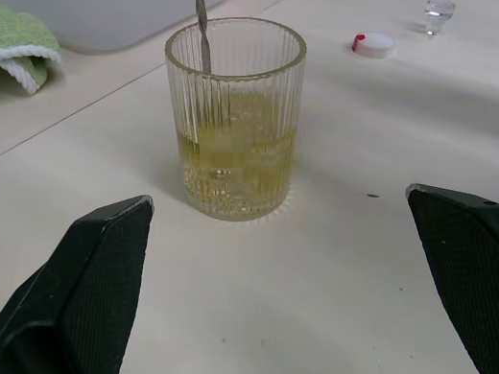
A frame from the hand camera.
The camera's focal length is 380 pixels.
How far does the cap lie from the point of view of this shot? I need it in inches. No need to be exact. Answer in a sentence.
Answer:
Looking through the camera, the cap is about 15 inches away.
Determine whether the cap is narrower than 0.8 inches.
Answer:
Nope.
